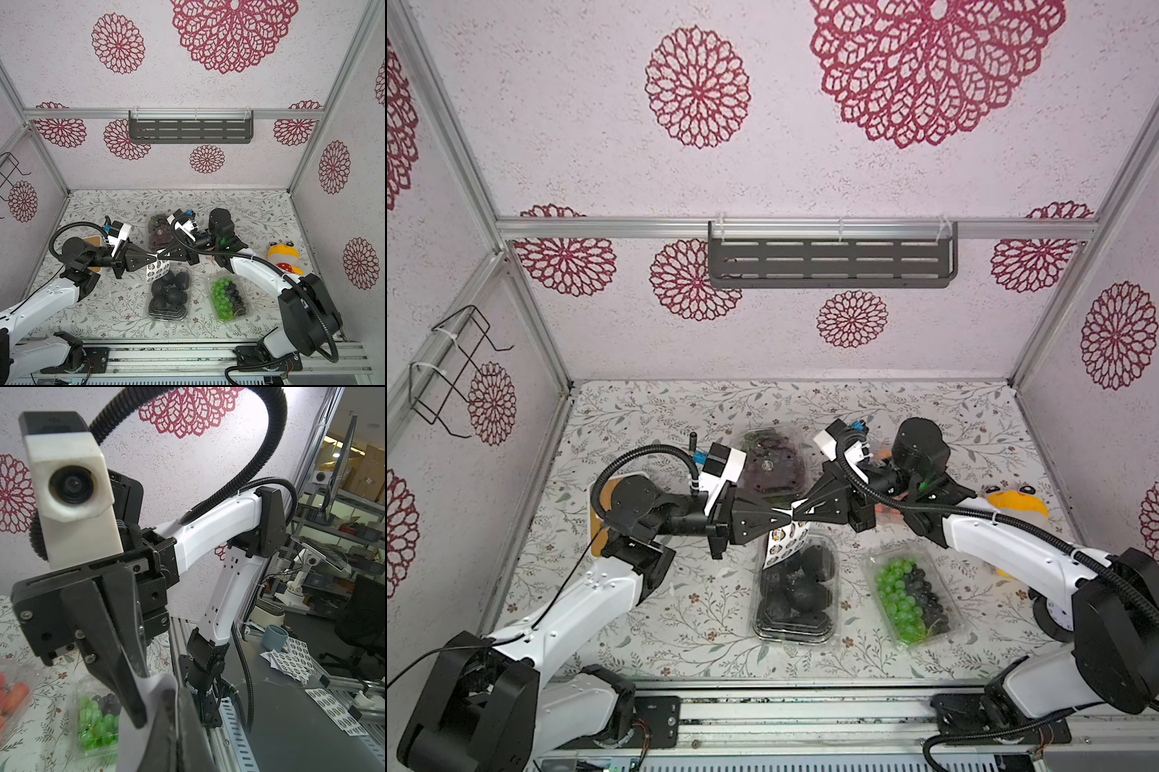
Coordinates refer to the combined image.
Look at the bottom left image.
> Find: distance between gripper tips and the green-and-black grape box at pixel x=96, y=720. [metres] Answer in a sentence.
The distance from the fingertips to the green-and-black grape box at pixel x=96, y=720 is 0.334 m.
